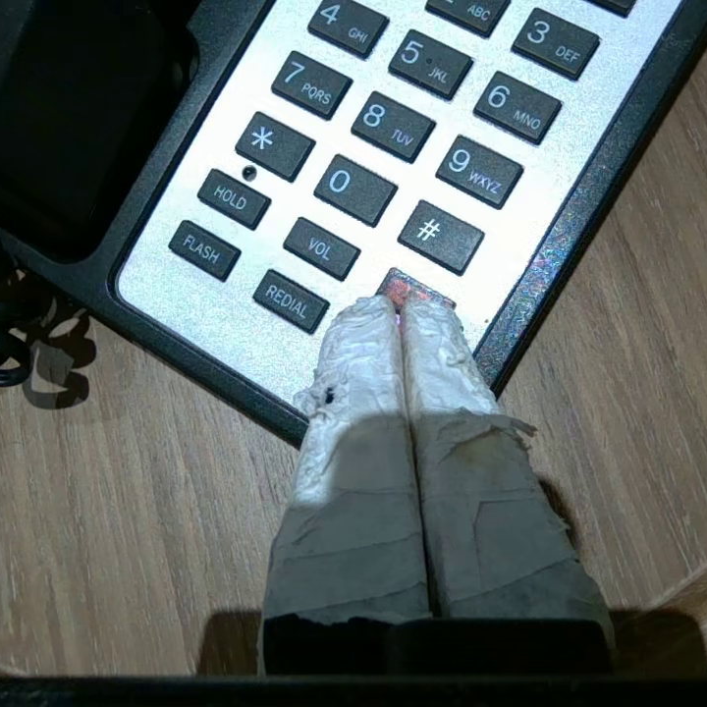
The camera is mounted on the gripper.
real length of the keys at (398,129)?
Answer:
Roughly 1.5 cm
